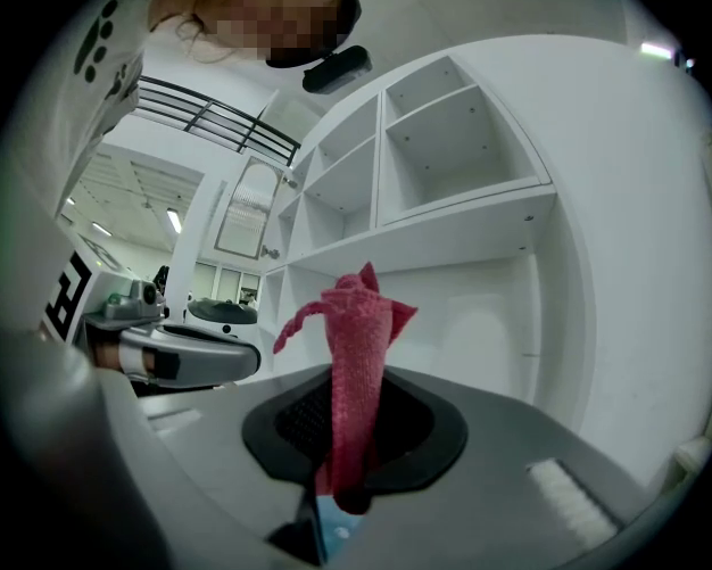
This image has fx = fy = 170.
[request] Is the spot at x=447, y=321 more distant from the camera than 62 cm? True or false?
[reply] false
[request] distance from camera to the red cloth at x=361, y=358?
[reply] The depth is 3.1 in.
